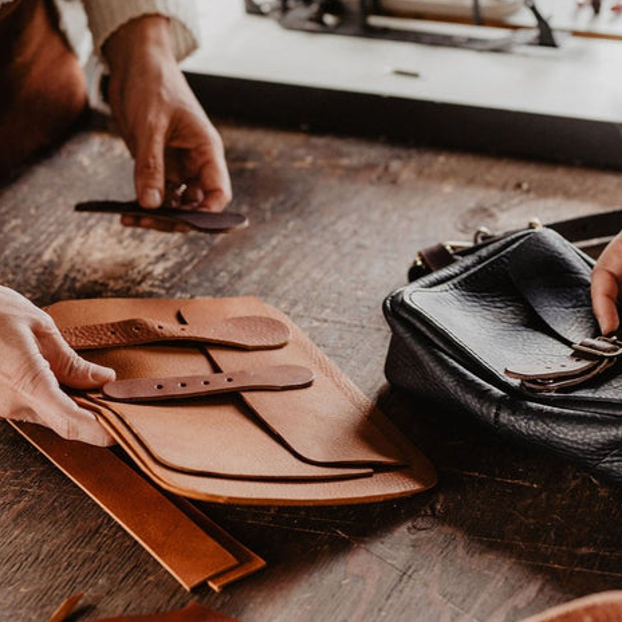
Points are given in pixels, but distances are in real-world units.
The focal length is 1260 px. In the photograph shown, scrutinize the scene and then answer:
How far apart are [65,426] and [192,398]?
0.37 feet

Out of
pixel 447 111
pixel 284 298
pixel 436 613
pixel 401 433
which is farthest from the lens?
pixel 447 111

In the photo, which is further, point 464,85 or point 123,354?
point 464,85

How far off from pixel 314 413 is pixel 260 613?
211 mm

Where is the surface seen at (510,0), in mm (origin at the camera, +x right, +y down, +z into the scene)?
(273, -426, 1706)

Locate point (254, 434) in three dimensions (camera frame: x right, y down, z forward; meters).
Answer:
(-0.05, 0.10, 1.03)

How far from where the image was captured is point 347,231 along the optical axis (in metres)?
1.38

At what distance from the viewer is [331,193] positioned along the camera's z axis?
147cm

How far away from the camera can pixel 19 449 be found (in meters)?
1.09

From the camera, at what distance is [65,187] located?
1519mm

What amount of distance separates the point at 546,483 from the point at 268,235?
51 cm

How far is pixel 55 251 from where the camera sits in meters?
1.39

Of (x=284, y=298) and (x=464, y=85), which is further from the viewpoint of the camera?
(x=464, y=85)

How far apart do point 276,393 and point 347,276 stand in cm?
26

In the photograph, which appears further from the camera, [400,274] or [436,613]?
[400,274]

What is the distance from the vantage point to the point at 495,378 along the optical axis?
1003 millimetres

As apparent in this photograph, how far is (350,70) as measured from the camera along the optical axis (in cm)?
164

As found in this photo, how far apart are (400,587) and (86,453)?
30cm

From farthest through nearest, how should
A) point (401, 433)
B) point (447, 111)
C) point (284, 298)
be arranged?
point (447, 111), point (284, 298), point (401, 433)

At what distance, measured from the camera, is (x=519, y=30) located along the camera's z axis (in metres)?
1.70

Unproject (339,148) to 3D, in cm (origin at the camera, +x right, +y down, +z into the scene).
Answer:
(4, -21, 158)

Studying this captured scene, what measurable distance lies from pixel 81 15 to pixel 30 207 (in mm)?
291

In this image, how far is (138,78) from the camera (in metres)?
1.41
